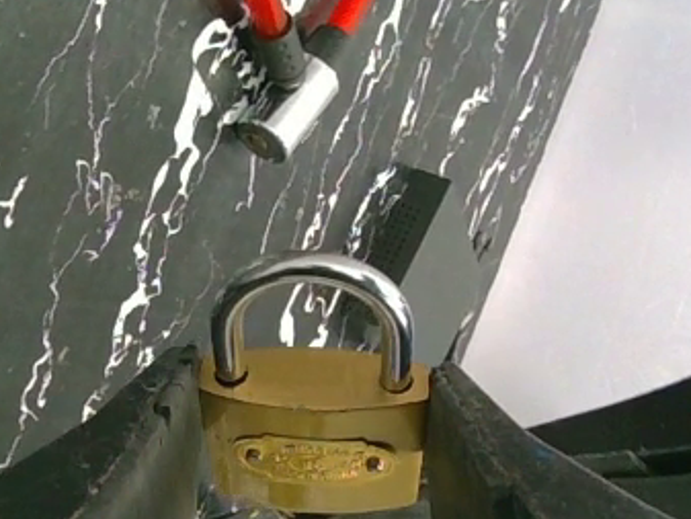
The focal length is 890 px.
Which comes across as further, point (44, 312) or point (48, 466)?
point (44, 312)

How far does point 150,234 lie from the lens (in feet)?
1.077

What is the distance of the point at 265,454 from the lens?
137 mm

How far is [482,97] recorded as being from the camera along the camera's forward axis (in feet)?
1.988

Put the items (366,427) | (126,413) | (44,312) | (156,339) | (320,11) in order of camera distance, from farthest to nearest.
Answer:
(320,11) → (156,339) → (44,312) → (366,427) → (126,413)

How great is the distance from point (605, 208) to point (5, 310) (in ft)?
2.118

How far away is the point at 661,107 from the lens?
81.2cm

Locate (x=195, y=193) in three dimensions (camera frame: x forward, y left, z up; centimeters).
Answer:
(34.5, 5.8, 2.5)

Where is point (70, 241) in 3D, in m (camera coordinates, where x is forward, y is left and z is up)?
(0.290, 0.090, 0.006)

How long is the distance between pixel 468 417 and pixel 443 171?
0.486 metres

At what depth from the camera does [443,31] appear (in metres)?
0.505

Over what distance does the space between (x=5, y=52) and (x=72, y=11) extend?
0.086 feet

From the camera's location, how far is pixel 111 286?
318mm

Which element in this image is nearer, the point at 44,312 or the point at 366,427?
the point at 366,427

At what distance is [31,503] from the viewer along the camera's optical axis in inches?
3.30

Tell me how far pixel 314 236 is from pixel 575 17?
0.401 metres

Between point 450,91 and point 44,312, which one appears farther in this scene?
point 450,91

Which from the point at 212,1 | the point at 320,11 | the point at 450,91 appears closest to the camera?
the point at 212,1

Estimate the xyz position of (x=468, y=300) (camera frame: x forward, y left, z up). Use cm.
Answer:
(66.1, -9.1, -3.1)

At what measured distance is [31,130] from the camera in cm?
25.8

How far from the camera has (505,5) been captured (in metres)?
0.586

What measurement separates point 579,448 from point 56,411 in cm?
20.1

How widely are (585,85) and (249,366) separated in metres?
0.758
